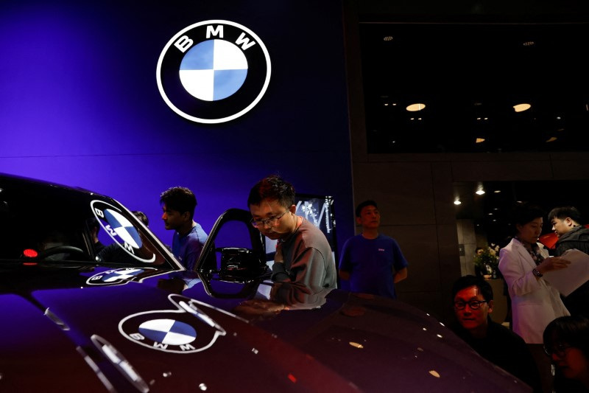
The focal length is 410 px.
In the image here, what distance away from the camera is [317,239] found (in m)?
1.89

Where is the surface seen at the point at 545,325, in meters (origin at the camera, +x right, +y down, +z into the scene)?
(1.76, 0.90, 2.87)

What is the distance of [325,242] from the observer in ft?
6.30

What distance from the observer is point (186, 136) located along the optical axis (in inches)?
199

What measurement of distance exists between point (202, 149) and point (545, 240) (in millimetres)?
4220

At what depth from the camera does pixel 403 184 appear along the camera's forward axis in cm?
601

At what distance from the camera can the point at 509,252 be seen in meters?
3.08

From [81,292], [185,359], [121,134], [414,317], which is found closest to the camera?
[185,359]

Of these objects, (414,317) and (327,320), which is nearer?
(327,320)

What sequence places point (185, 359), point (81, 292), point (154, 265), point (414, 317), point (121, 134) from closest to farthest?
point (185, 359)
point (81, 292)
point (414, 317)
point (154, 265)
point (121, 134)

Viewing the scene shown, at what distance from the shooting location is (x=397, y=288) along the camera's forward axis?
18.8 ft

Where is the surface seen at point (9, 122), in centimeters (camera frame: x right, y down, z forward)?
(-348, -91, 500)

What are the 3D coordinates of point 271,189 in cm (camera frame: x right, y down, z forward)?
(-11, -3, 195)

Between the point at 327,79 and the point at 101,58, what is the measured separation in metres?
2.91

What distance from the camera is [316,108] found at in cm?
519

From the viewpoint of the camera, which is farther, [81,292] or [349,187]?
[349,187]

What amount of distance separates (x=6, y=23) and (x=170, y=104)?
245cm

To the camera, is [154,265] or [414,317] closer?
[414,317]

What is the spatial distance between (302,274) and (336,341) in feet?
3.06

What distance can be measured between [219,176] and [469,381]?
433cm

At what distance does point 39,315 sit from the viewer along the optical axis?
2.46 feet

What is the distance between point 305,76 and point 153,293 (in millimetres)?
4673

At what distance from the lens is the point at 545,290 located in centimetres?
294
